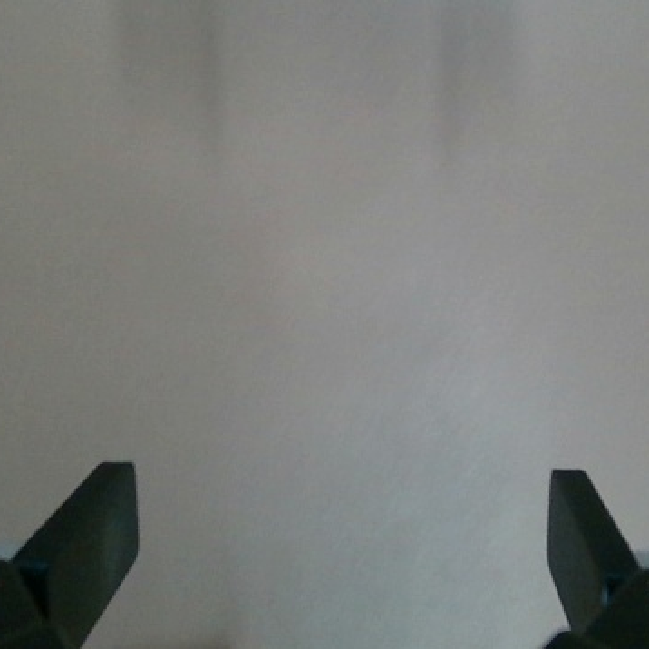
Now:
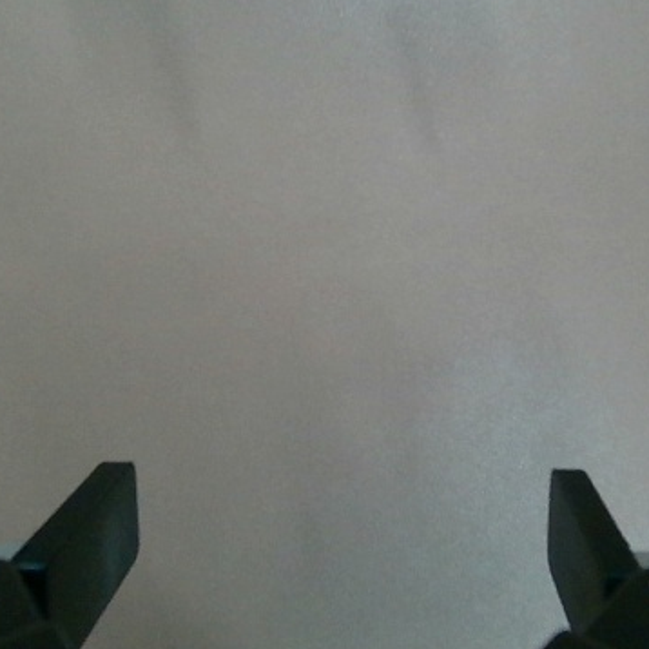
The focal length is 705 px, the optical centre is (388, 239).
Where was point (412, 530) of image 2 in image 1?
[476, 123]
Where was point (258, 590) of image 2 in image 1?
[293, 160]
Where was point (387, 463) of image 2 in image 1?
[469, 39]
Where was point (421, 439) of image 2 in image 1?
[512, 19]
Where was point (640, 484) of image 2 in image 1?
out of view
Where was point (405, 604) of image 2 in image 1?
[447, 209]
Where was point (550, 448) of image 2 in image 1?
[642, 61]
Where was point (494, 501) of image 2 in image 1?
[569, 108]
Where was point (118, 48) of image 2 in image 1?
out of view
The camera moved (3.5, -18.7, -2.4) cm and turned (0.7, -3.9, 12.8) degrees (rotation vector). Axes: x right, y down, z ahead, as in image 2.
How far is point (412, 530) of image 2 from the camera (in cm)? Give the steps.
Match in image 1: (476, 123)
Lens distortion: small
With the camera's turn undone = (476, 123) rotated by (-0.7, 3.9, -12.8) degrees = (497, 109)
Shift in y = 109 − 530 = -421 px
Pixels from centre = 109 − 239 = -130 px
Depth = (focal length × move down − pixels from centre × move ahead) / shift = (705 × (-18.7) − (-130) × (-2.4)) / (-421) = (-13183.5 − 312) / (-421) = -13495.5 / (-421) = 32.1 cm
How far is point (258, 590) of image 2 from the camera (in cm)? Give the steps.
Match in image 1: (293, 160)
Lens distortion: small
With the camera's turn undone = (293, 160) rotated by (-0.7, 3.9, -12.8) degrees = (327, 187)
Shift in y = 187 − 590 = -403 px
Pixels from centre = 187 − 239 = -52 px
Depth = (focal length × move down − pixels from centre × move ahead) / shift = (705 × (-18.7) − (-52) × (-2.4)) / (-403) = (-13183.5 − 124.8) / (-403) = -13308.3 / (-403) = 33.0 cm
